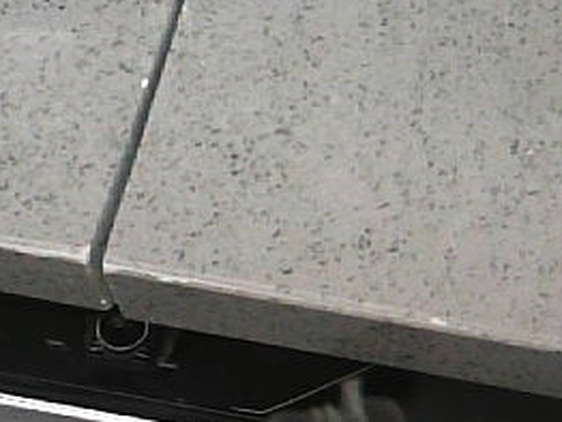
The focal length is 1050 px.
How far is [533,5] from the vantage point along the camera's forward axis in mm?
337

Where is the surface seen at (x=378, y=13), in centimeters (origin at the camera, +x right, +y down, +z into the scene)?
(3.1, -6.3, 33.7)

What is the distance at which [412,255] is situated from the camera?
0.299 m

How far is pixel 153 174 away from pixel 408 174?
0.076m

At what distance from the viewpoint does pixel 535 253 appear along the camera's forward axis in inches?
11.71

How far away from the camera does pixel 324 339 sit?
0.306 meters

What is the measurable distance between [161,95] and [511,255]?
11.7 centimetres

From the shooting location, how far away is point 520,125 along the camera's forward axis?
31.7 centimetres

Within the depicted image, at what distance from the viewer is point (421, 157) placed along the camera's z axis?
0.313 m

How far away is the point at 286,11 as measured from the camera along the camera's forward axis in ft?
1.112

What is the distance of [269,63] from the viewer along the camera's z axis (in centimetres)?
33.0

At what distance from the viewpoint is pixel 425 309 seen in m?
0.292

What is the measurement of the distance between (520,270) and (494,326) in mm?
18

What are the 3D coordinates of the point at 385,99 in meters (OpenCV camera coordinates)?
(0.032, -0.034, 0.323)

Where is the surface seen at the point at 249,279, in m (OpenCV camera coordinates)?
(-0.009, 0.019, 0.298)
